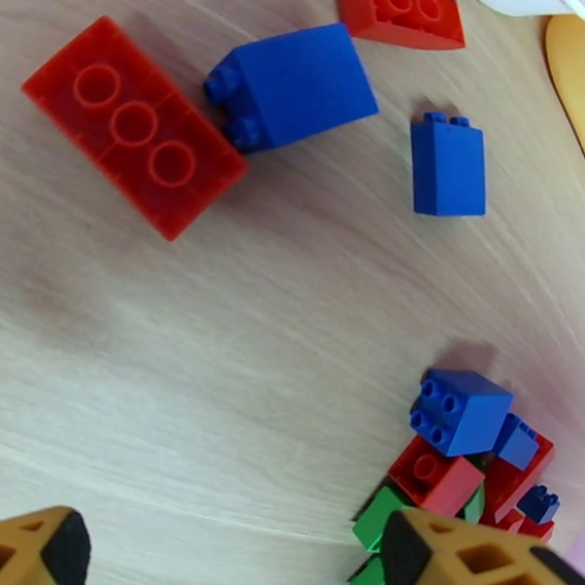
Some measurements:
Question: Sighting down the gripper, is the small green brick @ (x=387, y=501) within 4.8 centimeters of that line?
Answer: no

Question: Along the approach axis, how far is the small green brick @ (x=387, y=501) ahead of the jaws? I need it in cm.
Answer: 7.5 centimeters

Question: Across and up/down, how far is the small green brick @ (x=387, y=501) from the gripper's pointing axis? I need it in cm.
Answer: right by 7.8 centimeters, down by 8.8 centimeters

